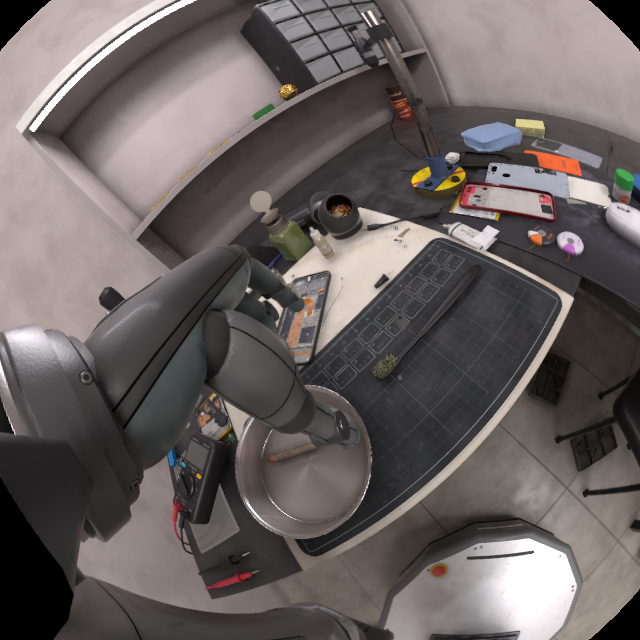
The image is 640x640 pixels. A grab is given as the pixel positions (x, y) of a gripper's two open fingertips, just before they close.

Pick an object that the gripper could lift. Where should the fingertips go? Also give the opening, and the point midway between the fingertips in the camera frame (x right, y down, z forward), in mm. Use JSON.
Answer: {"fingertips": [[426, 312], [443, 325]], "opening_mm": 27, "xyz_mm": [123, -1, 251]}

